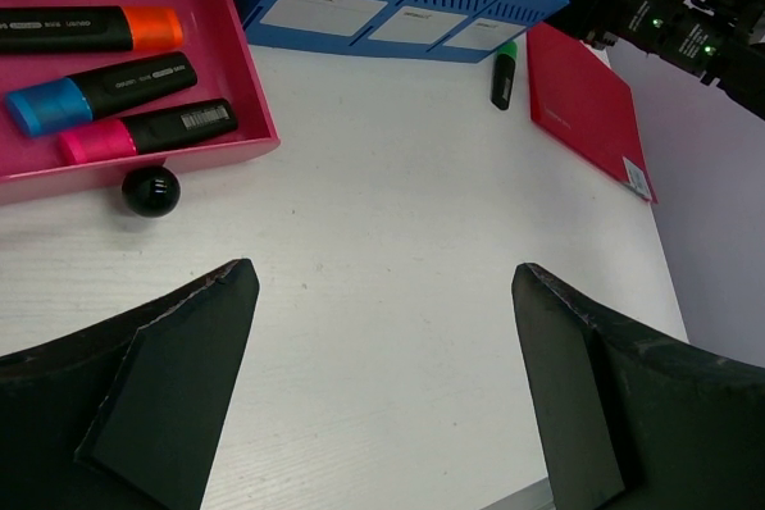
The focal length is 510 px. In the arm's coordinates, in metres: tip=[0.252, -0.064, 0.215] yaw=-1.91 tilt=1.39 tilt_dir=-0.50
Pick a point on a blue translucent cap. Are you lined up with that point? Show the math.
Blue translucent cap: at (49, 108)
Going straight down, the gripper lands at: (163, 359)
Offset right in the picture ≈ -0.092 m
Offset up in the picture ≈ 0.114 m
Picture right, in the arm's axes = (cos(yaw), sin(yaw)) = (cos(-1.91), sin(-1.91)) = (-0.333, -0.943)
Picture up, in the arm's axes = (-sin(yaw), cos(yaw)) = (0.943, -0.333)
Move = offset right * picture right + offset up * picture up = -0.092 * (-0.333, -0.943) + 0.114 * (0.943, -0.333) = (0.138, 0.049) m
Goal = tip + move = (0.252, -0.064) + (0.138, 0.049) = (0.390, -0.015) m
Distance to move = sqrt(0.138^2 + 0.049^2) = 0.146 m
Lined up (within 0.02 m)? 0.146 >= 0.02, so no
